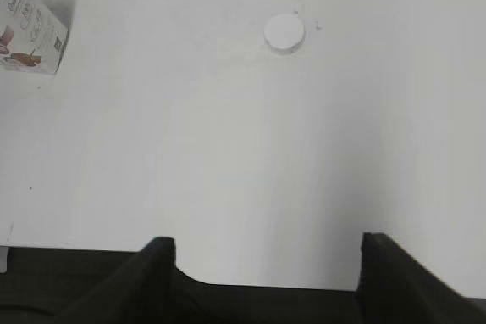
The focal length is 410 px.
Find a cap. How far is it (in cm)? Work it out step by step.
Location: (283, 33)
Endpoints: (263, 33), (304, 33)
Span in the image = 304 - 263 = 41 px
Real span ≈ 4.0 cm
Depth = focal length * real span / span in the image = 410 * 4.0 / 41 = 40.0 cm
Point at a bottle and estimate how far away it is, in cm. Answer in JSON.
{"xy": [30, 33], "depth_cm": 36.9}
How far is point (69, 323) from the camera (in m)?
0.077
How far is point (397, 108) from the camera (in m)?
0.386
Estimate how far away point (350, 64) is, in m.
0.401
